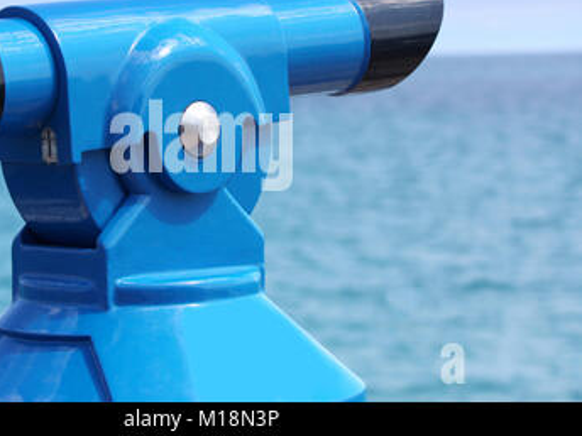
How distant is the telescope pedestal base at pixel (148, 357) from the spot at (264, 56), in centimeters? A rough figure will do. It's about 35 cm.
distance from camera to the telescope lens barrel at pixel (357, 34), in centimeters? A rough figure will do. That's 235 cm.
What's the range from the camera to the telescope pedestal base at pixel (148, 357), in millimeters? Approximately 2093 mm.
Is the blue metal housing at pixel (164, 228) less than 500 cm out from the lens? yes
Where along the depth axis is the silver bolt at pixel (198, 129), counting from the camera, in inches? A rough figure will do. Roughly 83 in from the viewpoint.
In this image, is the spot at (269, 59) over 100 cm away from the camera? yes
